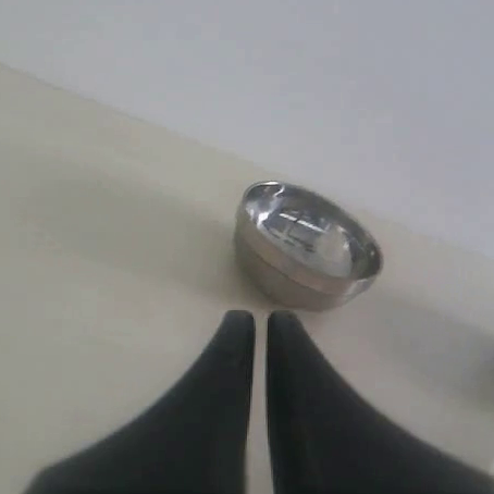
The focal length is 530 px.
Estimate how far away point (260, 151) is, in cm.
68.6
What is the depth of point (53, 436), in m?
0.293
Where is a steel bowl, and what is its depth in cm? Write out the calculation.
Position in the image: (328, 248)
Opposite edges: (242, 199), (355, 295)
Apparent span = √((355 − 242)² + (295 − 199)²) = 148 px
True span ≈ 12.9 cm
Depth = focal length × true span ÷ apparent span = 530 × 12.9 ÷ 148 = 46.2 cm
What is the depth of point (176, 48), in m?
0.613
